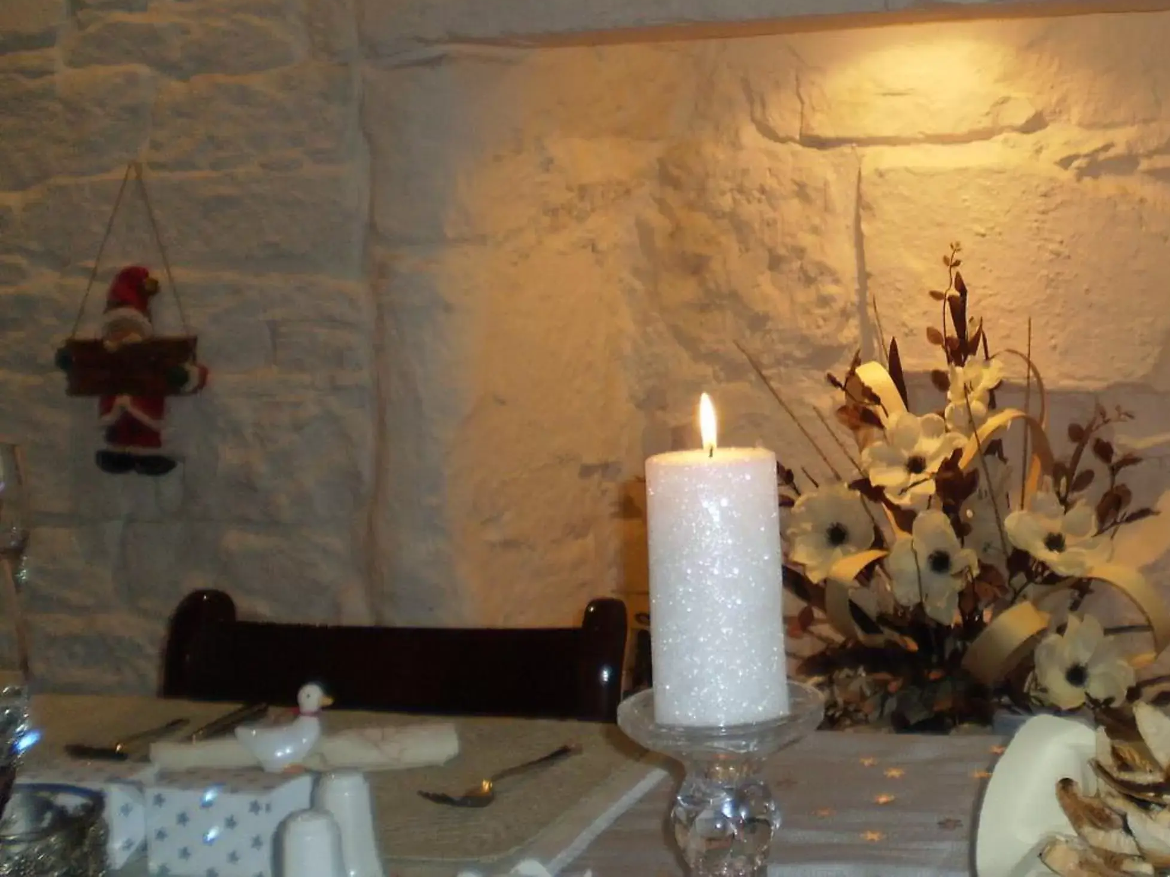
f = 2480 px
Operator: Width across the white pillar candle, please. Report lengths in metres.
Robot: It's about 0.07 m across.
Operator: which is bigger between the white pillar candle and the folded white napkin at x=325, y=752
Robot: The folded white napkin, at its longest.
Operator: Is the floral arrangement at x=964, y=544's width bigger than 0.6 m? Write 1 for yes and 0 for no.
Robot: 0
Operator: Need depth of the white pillar candle from the camera. Report lengths in metres.
Robot: Around 1.39 m.
Operator: which is deeper the folded white napkin at x=325, y=752 or the floral arrangement at x=964, y=544
Robot: Farther: the floral arrangement
